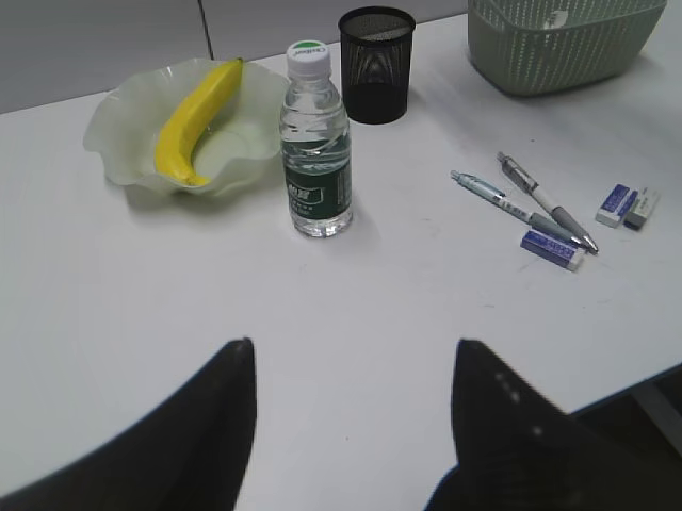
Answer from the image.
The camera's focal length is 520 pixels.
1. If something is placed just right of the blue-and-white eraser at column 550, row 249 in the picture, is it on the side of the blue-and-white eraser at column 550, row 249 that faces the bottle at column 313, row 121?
no
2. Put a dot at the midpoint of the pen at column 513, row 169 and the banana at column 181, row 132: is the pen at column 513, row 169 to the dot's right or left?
right
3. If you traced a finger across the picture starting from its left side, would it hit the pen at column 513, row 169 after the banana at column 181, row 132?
yes
